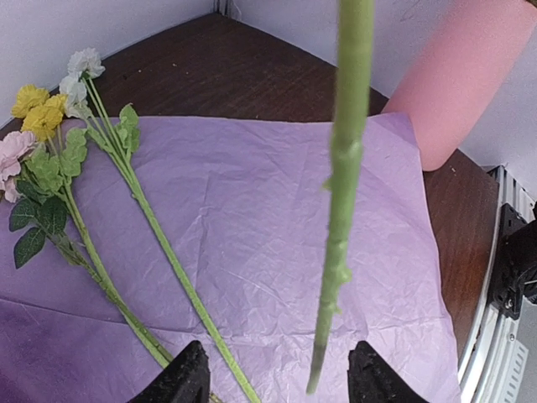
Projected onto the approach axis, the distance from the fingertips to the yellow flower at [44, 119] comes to 23.7 centimetres.
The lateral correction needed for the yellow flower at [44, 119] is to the left.
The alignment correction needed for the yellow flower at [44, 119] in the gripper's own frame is 31.5 centimetres left and 8.1 centimetres up.
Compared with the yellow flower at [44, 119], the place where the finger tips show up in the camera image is lower.
